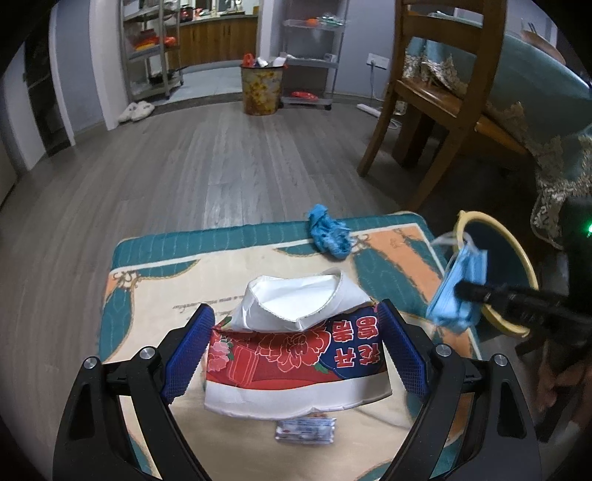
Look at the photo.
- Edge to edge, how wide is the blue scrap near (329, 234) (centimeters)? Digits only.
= 4.4
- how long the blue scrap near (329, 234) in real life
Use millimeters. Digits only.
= 72
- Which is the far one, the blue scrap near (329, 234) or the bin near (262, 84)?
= bin
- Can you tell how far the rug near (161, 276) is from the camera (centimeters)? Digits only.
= 25.3
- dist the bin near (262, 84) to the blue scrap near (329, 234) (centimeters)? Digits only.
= 106.2
